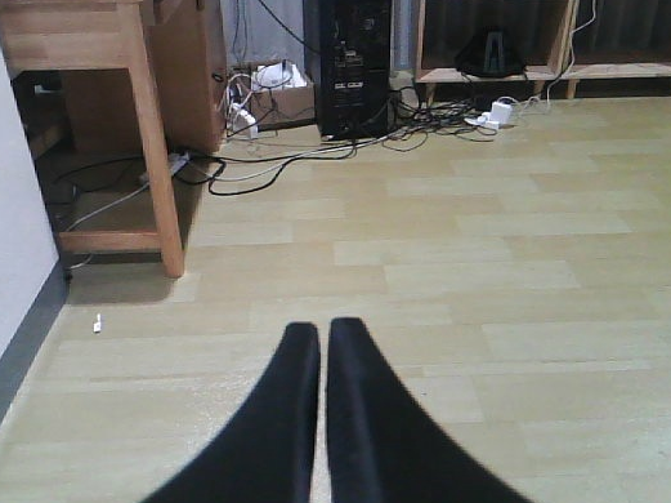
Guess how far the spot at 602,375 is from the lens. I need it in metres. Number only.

1.36

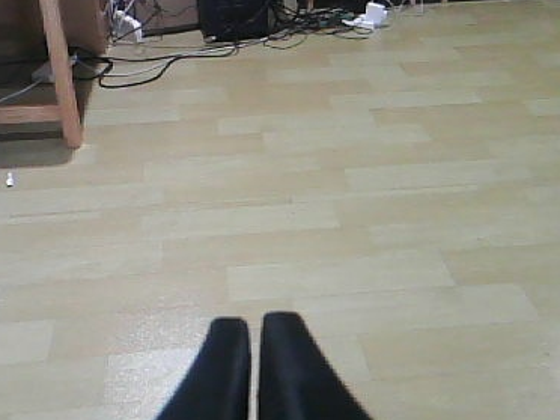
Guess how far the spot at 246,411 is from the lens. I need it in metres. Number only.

0.09

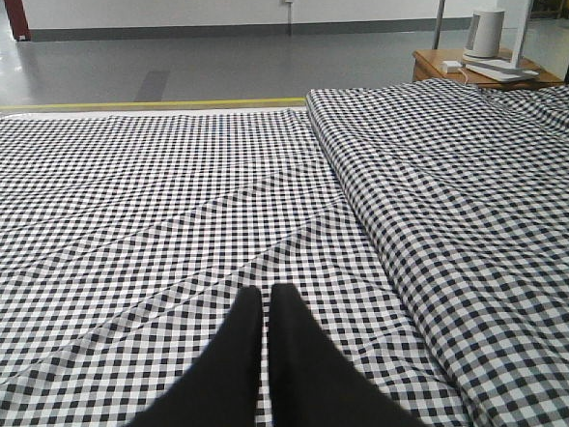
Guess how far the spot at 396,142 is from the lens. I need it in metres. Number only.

1.08

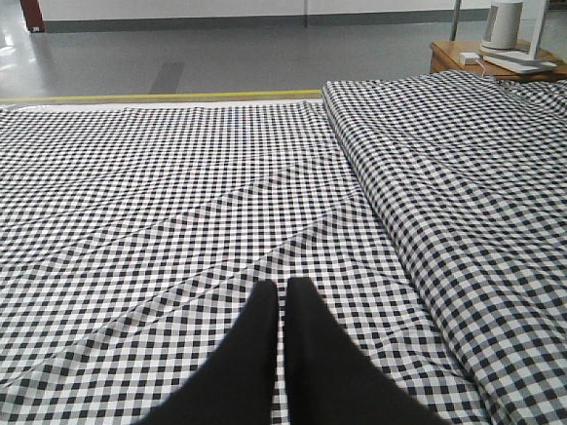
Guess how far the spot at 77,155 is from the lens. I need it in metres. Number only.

1.18

